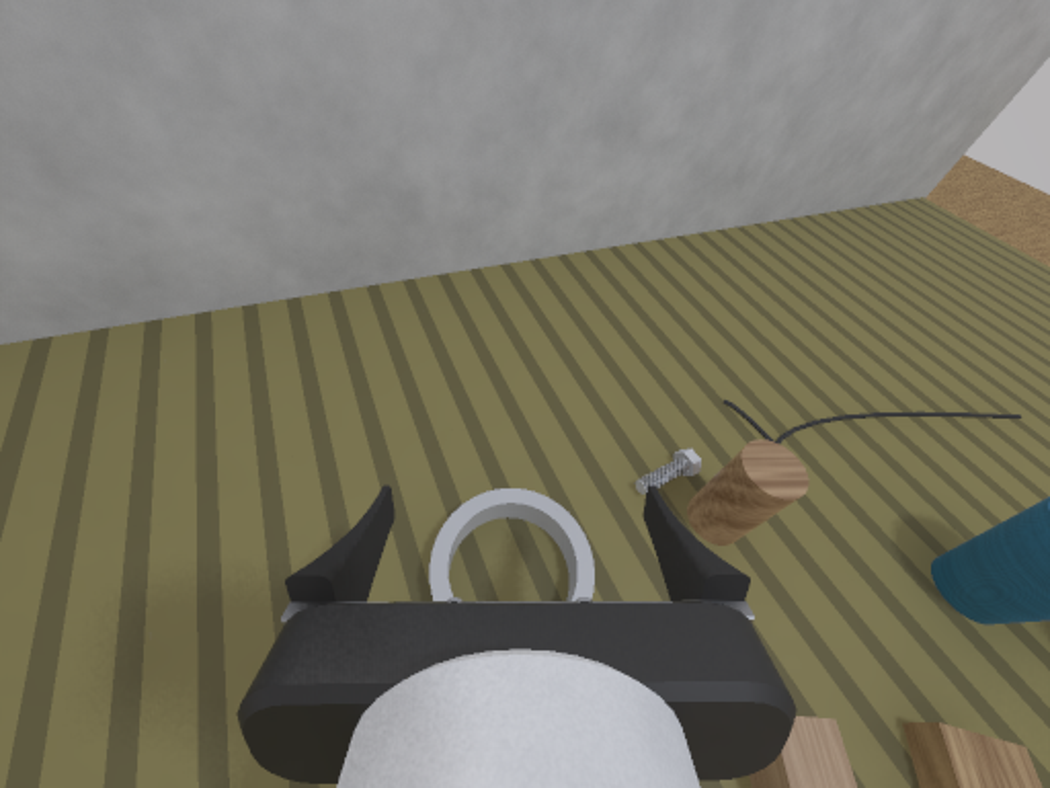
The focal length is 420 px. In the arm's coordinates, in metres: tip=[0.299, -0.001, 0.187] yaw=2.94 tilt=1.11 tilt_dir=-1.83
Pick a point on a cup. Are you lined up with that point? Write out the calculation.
Cup: pixel (1001, 571)
Spot straight below the gripper: (497, 581)
Error right in the image ≈ 0.304 m
Error up in the image ≈ 0.002 m
Image right, in the arm's axes = (cos(yaw), sin(yaw)) = (cos(2.94), sin(2.94)) = (-0.980, 0.200)
Image up, in the arm's axes = (-sin(yaw), cos(yaw)) = (-0.200, -0.980)
Move = error right × image right + error up × image up = 0.304 × (-0.980, 0.200) + 0.002 × (-0.200, -0.980) = (-0.298, 0.059) m
Target = tip + move = (0.299, -0.001) + (-0.298, 0.059) = (0.001, 0.058) m
Distance to move = √((-0.298)² + 0.059²) = 0.304 m
Lined up (within 0.02 m)? 0.304 ≥ 0.02, so no
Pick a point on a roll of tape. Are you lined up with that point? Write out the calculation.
Roll of tape: pixel (515, 509)
Spot straight below the gripper: (497, 581)
Error right in the image ≈ 0.009 m
Error up in the image ≈ 0.041 m
Image right, in the arm's axes = (cos(yaw), sin(yaw)) = (cos(2.94), sin(2.94)) = (-0.980, 0.200)
Image up, in the arm's axes = (-sin(yaw), cos(yaw)) = (-0.200, -0.980)
Move = error right × image right + error up × image up = 0.009 × (-0.980, 0.200) + 0.041 × (-0.200, -0.980) = (-0.017, -0.038) m
Target = tip + move = (0.299, -0.001) + (-0.017, -0.038) = (0.282, -0.039) m
Distance to move = √((-0.017)² + (-0.038)²) = 0.042 m
Lined up (within 0.02 m)? 0.042 ≥ 0.02, so no
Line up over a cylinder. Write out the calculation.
Cylinder: pixel (747, 493)
Spot straight below the gripper: (497, 581)
Error right in the image ≈ 0.141 m
Error up in the image ≈ 0.036 m
Image right, in the arm's axes = (cos(yaw), sin(yaw)) = (cos(2.94), sin(2.94)) = (-0.980, 0.200)
Image up, in the arm's axes = (-sin(yaw), cos(yaw)) = (-0.200, -0.980)
Move = error right × image right + error up × image up = 0.141 × (-0.980, 0.200) + 0.036 × (-0.200, -0.980) = (-0.145, -0.007) m
Target = tip + move = (0.299, -0.001) + (-0.145, -0.007) = (0.154, -0.008) m
Distance to move = √((-0.145)² + (-0.007)²) = 0.145 m
Lined up already (within 0.02 m)? 0.145 ≥ 0.02, so no
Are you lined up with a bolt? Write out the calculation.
Bolt: pixel (665, 475)
Spot straight below the gripper: (497, 581)
Error right in the image ≈ 0.120 m
Error up in the image ≈ 0.073 m
Image right, in the arm's axes = (cos(yaw), sin(yaw)) = (cos(2.94), sin(2.94)) = (-0.980, 0.200)
Image up, in the arm's axes = (-sin(yaw), cos(yaw)) = (-0.200, -0.980)
Move = error right × image right + error up × image up = 0.120 × (-0.980, 0.200) + 0.073 × (-0.200, -0.980) = (-0.132, -0.048) m
Target = tip + move = (0.299, -0.001) + (-0.132, -0.048) = (0.167, -0.049) m
Distance to move = √((-0.132)² + (-0.048)²) = 0.140 m
Lined up (within 0.02 m)? 0.140 ≥ 0.02, so no
